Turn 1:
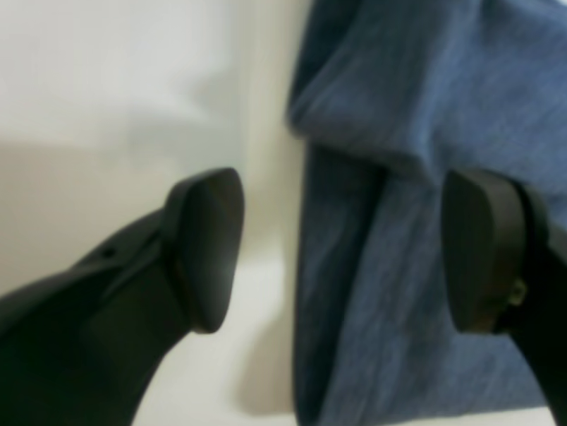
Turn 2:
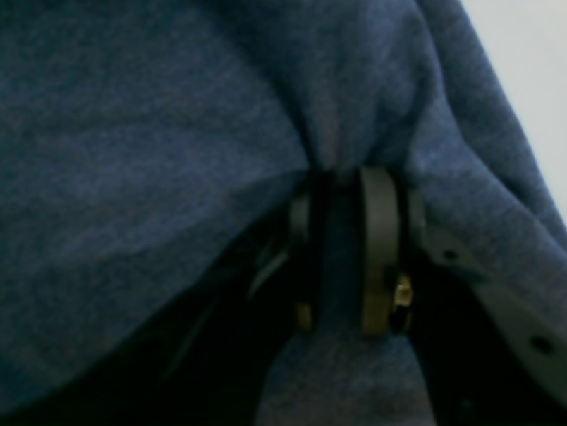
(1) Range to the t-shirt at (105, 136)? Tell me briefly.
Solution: 0.120 m or so.
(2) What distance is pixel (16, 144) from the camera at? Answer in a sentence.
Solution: It's roughly 0.123 m from the lens.
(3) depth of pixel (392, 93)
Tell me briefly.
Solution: Approximately 0.103 m.
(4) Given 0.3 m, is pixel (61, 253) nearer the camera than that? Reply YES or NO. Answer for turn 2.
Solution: YES.
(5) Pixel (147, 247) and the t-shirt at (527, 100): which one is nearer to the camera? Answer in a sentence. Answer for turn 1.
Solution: Pixel (147, 247) is nearer the lens.
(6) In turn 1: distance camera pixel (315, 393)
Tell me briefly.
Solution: Estimated at 0.130 m.
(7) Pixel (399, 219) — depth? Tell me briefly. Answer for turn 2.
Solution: Estimated at 0.090 m.
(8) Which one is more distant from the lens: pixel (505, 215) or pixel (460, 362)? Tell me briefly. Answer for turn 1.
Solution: pixel (460, 362)
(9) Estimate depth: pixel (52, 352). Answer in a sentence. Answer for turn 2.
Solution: The depth is 0.128 m.
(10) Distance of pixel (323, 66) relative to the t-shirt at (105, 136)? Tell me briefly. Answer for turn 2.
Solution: Looks like 0.065 m.
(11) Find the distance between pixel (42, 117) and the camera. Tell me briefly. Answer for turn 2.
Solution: 0.122 m or so.
